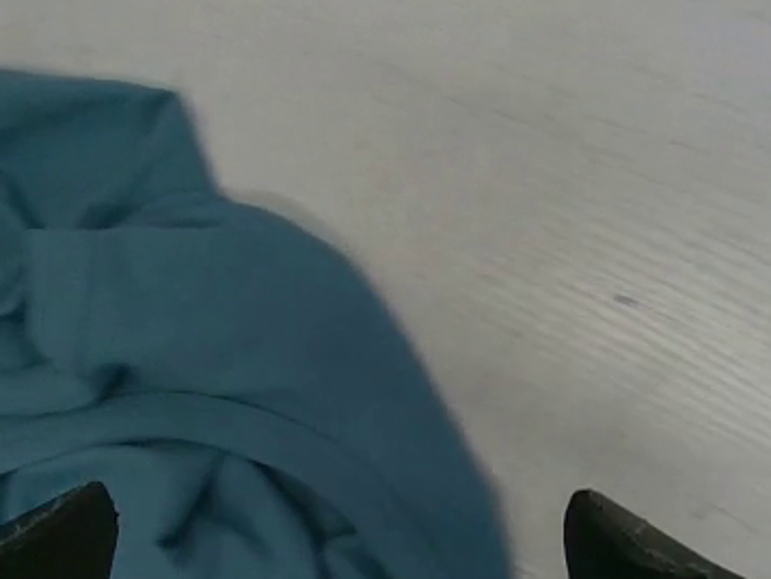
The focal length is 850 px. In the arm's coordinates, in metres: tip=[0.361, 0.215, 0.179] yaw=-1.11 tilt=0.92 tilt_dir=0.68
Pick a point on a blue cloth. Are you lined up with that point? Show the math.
Blue cloth: pixel (18, 301)
Going straight down, the gripper lands at: (479, 463)
Error right in the picture ~ -0.195 m
Error up in the picture ~ 0.063 m
Picture right, in the arm's axes = (cos(yaw), sin(yaw)) = (cos(-1.11), sin(-1.11)) = (0.445, -0.896)
Picture up, in the arm's axes = (-sin(yaw), cos(yaw)) = (0.896, 0.445)
Move = error right * picture right + error up * picture up = -0.195 * (0.445, -0.896) + 0.063 * (0.896, 0.445) = (-0.030, 0.203) m
New position = tip + move = (0.361, 0.215) + (-0.030, 0.203) = (0.331, 0.418) m
Distance to move = sqrt((-0.030)**2 + 0.203**2) = 0.205 m
Lined up (within 0.02 m)? 0.205 >= 0.02, so no
